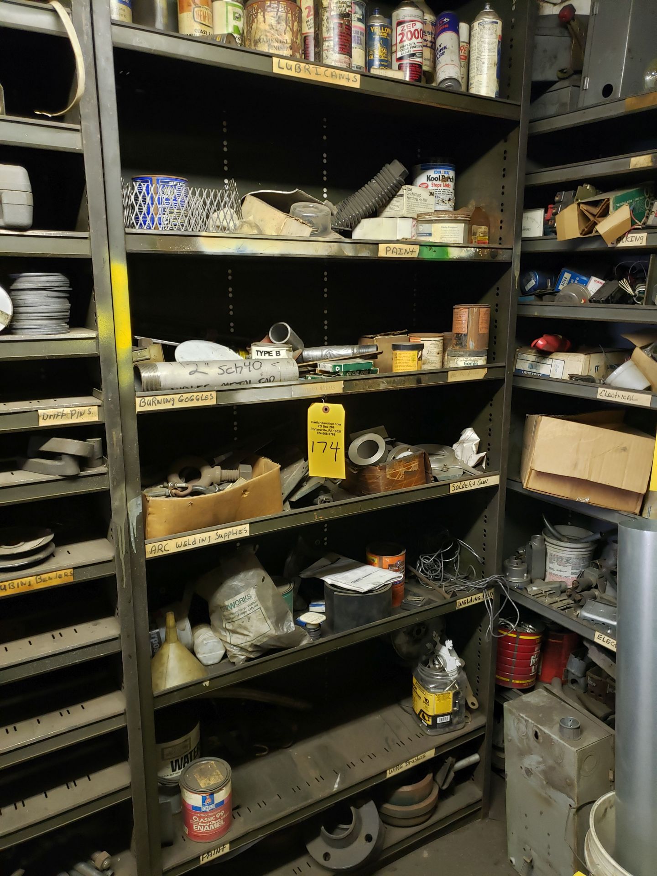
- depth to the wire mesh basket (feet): 6.0
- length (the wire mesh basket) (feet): 0.9
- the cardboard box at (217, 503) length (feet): 1.1
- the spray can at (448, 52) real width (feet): 0.2
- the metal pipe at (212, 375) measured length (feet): 1.2
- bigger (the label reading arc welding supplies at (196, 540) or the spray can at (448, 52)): label reading arc welding supplies
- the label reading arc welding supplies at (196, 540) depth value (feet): 6.3
